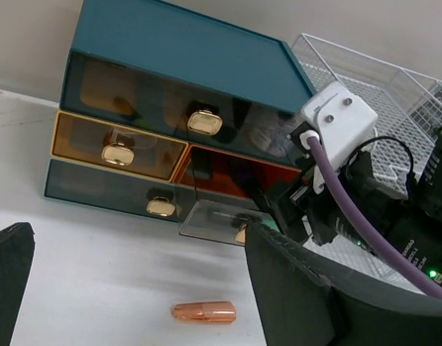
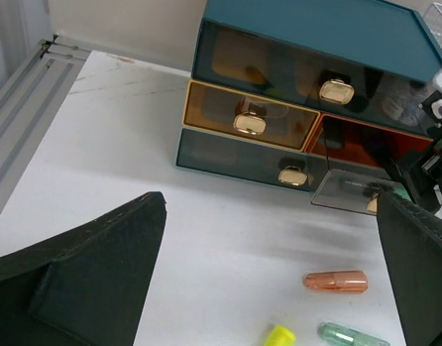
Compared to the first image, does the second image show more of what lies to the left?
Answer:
yes
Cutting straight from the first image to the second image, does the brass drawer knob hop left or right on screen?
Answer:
right
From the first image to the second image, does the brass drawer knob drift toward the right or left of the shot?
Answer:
right
